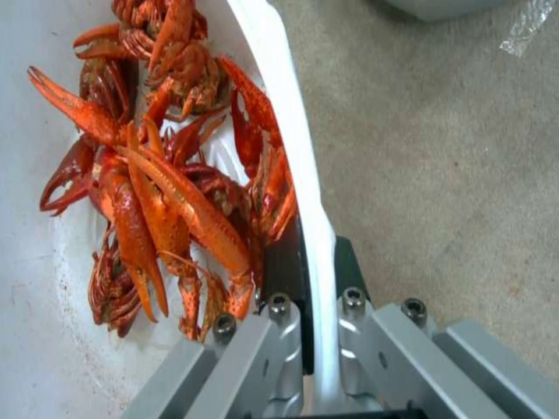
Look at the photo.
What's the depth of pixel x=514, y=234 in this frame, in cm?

59.6 centimetres

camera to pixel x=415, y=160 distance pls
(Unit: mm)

639 millimetres

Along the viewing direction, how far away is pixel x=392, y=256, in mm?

684 millimetres

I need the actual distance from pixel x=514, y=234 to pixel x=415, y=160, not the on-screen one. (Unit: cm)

23.0 centimetres

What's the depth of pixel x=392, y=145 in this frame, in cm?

65.2 centimetres

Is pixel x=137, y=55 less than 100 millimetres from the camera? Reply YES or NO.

NO

